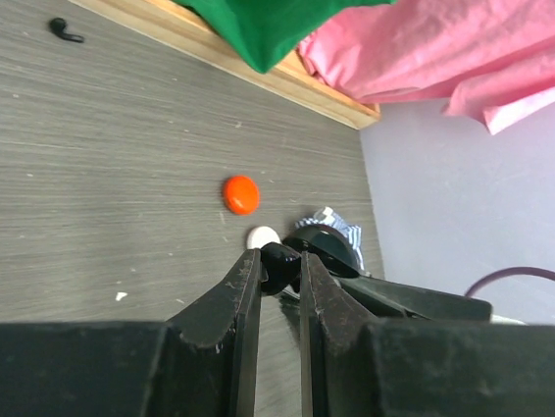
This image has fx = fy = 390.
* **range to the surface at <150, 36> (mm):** 445
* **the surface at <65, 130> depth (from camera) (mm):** 354
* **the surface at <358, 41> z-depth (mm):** 660
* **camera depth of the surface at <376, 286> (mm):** 216
